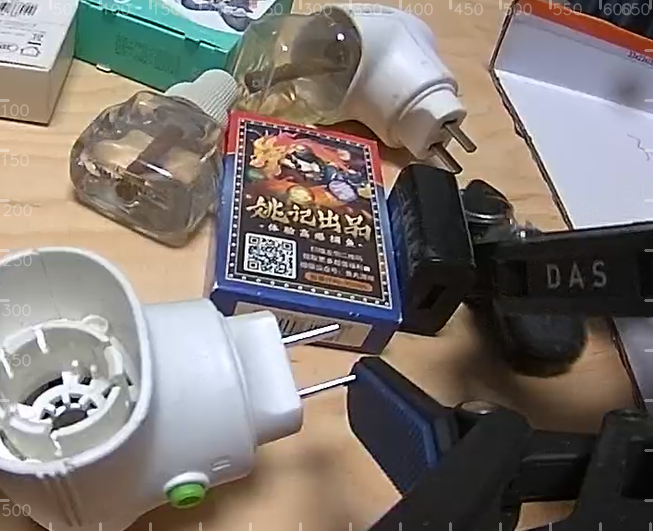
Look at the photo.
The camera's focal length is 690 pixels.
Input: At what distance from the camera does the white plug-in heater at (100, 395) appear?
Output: 11.7 centimeters
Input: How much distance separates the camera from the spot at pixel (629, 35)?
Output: 37.4 centimeters
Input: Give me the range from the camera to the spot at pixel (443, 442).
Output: 11.0 centimeters
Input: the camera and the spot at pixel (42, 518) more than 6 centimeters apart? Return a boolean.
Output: true
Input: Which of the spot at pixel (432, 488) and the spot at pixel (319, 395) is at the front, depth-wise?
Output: the spot at pixel (432, 488)
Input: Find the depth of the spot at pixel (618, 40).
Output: 37.5 centimeters
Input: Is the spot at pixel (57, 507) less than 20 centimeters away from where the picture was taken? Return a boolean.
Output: true
